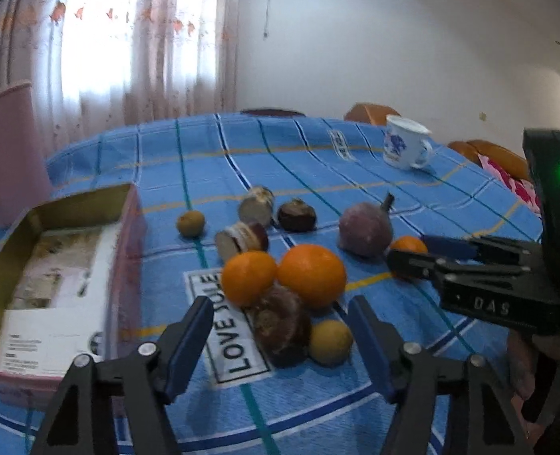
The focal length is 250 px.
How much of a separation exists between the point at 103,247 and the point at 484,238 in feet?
1.146

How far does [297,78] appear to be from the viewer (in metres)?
2.197

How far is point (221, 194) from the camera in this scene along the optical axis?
0.290 meters

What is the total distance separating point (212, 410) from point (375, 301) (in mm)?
135

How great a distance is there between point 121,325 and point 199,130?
38.7 cm

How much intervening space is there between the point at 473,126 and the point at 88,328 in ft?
10.817

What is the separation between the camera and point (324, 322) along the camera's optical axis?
13.0 centimetres

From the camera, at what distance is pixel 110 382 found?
0.054 meters

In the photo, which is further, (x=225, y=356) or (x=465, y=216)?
(x=465, y=216)

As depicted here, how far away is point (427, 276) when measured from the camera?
0.140 m

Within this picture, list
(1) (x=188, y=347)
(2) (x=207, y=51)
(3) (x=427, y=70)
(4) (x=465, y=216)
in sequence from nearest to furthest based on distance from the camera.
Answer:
(1) (x=188, y=347) < (4) (x=465, y=216) < (2) (x=207, y=51) < (3) (x=427, y=70)

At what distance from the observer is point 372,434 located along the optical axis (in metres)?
0.087

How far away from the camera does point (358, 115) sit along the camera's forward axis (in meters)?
1.528

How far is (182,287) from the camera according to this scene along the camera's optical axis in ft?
0.551

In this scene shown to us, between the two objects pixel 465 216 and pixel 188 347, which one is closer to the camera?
pixel 188 347

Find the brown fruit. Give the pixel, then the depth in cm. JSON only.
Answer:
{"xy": [280, 326], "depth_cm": 12.1}

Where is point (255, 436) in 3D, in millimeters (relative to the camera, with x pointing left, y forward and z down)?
(12, 88, 104)

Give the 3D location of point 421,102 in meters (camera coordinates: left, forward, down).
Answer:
(-1.514, 2.046, -1.357)
